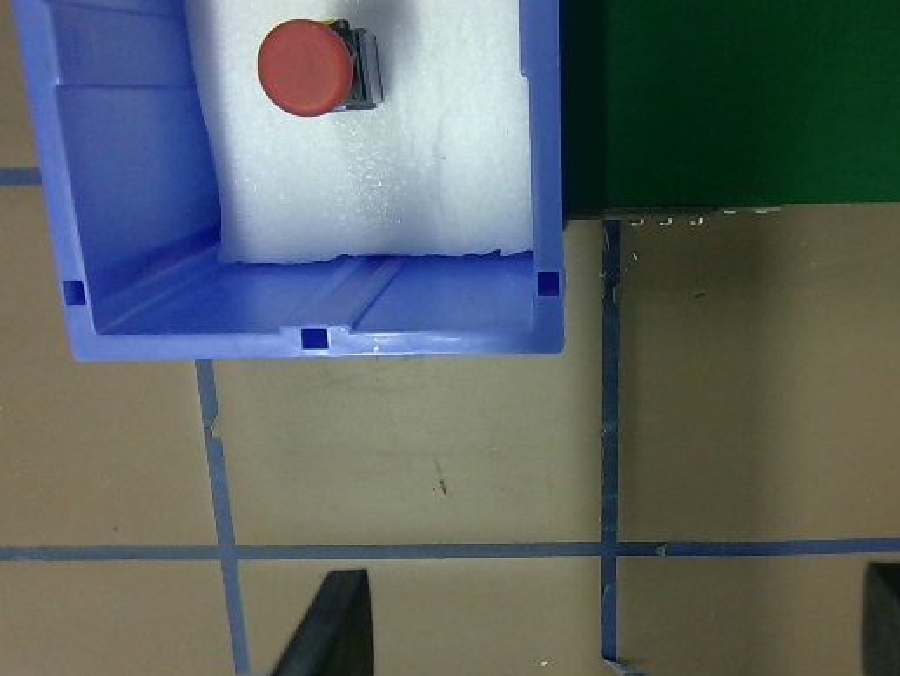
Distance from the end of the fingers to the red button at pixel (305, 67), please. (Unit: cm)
About 24.9 cm

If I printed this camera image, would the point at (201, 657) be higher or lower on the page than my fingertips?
Lower

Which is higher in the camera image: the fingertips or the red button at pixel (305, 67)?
The red button at pixel (305, 67)

